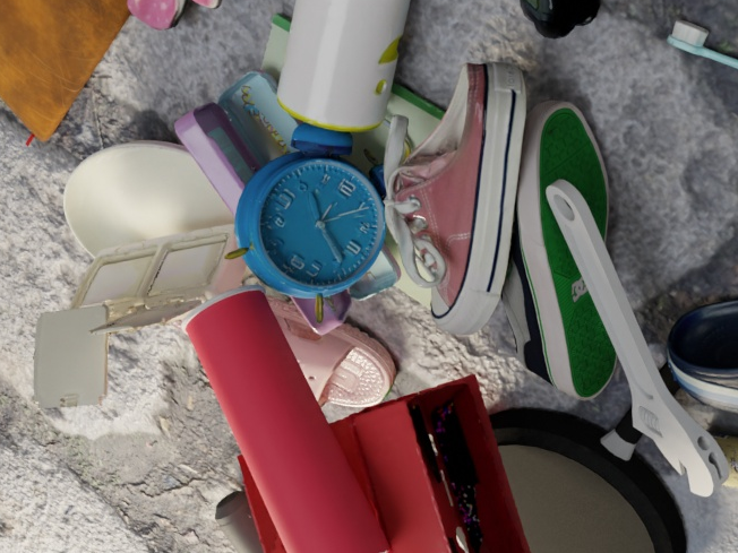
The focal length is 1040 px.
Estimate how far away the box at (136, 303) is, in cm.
85.1
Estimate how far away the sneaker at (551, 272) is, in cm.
77.3
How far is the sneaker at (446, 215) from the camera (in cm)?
74.7
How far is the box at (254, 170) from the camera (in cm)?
86.3
